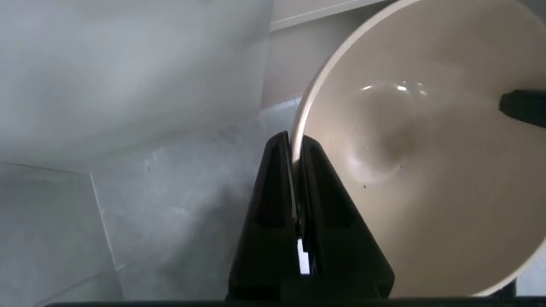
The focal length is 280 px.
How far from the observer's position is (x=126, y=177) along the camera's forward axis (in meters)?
0.663

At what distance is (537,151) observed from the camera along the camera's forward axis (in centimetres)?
13.7

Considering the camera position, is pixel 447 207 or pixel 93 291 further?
pixel 93 291

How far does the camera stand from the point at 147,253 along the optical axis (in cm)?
66.5

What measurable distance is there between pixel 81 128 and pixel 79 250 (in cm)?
31.0

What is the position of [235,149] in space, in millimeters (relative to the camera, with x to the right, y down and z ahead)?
(-93, -20, 717)

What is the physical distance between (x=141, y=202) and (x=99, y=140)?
0.269 metres

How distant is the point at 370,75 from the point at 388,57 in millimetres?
12

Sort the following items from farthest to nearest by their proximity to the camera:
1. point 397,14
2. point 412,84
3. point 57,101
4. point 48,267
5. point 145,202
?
1. point 145,202
2. point 48,267
3. point 57,101
4. point 412,84
5. point 397,14

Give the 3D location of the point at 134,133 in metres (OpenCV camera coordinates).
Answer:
(-0.232, -0.040, 0.466)

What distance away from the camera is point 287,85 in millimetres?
633

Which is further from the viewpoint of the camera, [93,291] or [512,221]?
[93,291]

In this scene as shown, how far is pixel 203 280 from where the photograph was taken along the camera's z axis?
2.259 feet

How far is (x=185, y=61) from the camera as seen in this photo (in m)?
0.307

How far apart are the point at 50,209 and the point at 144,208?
0.197 m

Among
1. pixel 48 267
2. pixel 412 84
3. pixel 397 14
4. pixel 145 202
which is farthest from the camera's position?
pixel 145 202

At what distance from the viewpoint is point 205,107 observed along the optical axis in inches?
18.39

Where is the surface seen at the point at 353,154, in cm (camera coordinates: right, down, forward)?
(4.6, -0.1, 15.9)

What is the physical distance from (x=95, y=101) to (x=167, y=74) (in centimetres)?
8.9

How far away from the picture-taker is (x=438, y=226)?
0.501 feet

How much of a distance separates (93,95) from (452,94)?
33.6cm

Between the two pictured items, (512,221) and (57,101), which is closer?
(512,221)

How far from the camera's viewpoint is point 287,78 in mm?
620
